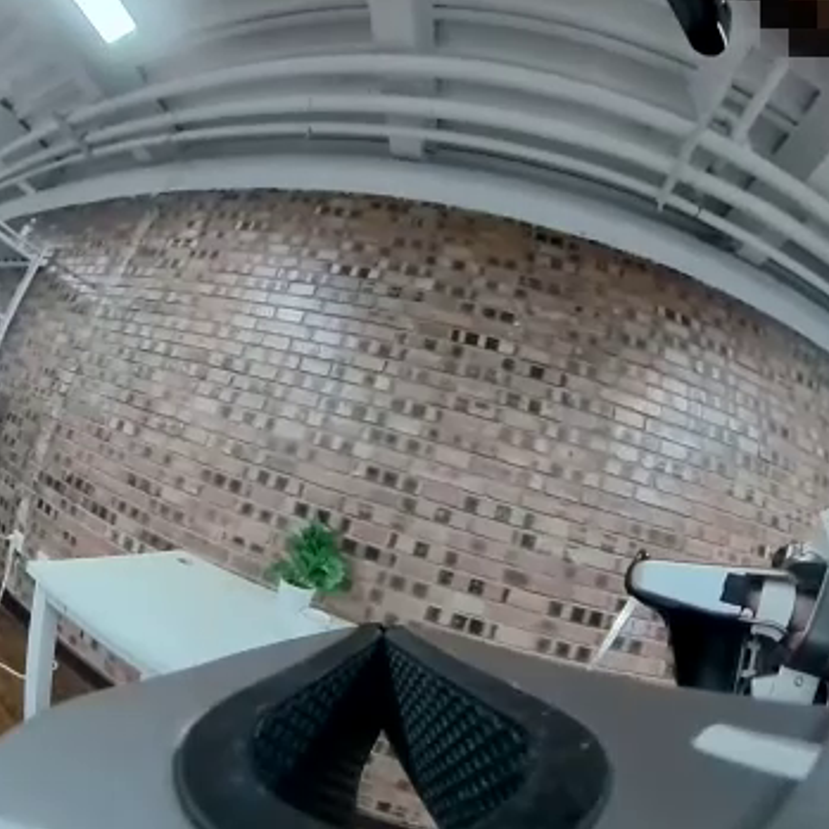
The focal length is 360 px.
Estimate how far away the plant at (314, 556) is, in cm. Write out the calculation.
Real span ≈ 18.4 cm
Edge pixels: (307, 587), (322, 524)
Apparent span = sqrt((322 - 307)^2 + (587 - 524)^2) = 65 px
Depth = focal length * real span / apparent span = 360 * 18.4 / 65 = 101.9 cm
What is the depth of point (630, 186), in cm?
98.0
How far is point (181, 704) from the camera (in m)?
0.063
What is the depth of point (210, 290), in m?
1.359
